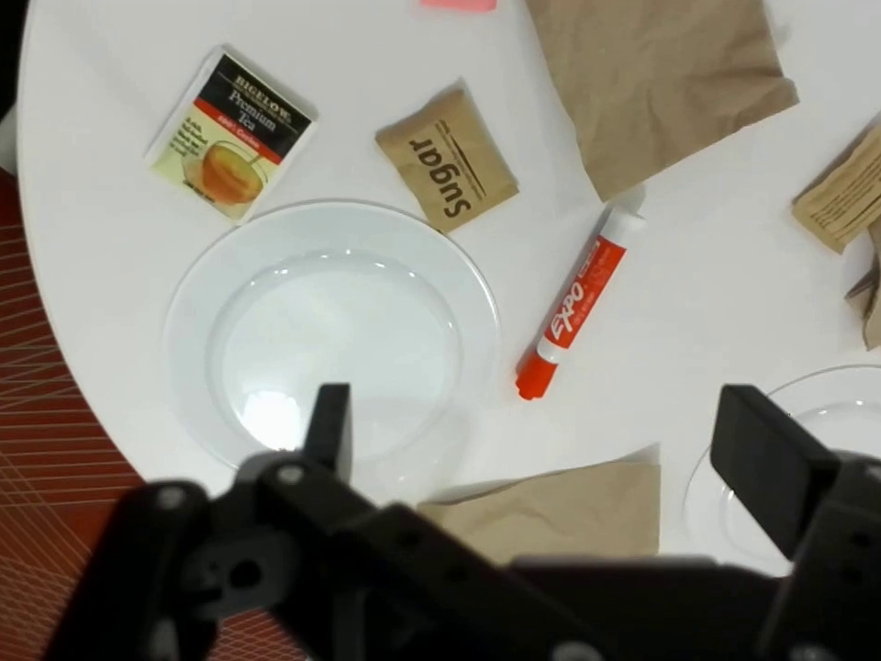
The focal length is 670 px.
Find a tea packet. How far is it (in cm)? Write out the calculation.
Position in the image: (231, 135)
Edges: (192, 190), (267, 82)
Span in pixels = √((267 − 192)² + (190 − 82)²) = 131 px
True span ≈ 6.2 cm
Depth = focal length × true span ÷ span in pixels = 670 × 6.2 ÷ 131 = 31.7 cm
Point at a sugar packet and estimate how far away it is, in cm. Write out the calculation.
Position in the image: (446, 159)
Edges: (418, 110), (479, 215)
Span in pixels = √((479 − 418)² + (215 − 110)²) = 121 px
True span ≈ 6.2 cm
Depth = focal length × true span ÷ span in pixels = 670 × 6.2 ÷ 121 = 34.3 cm
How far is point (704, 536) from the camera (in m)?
0.491
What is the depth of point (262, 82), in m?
0.304
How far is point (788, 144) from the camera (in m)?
0.361
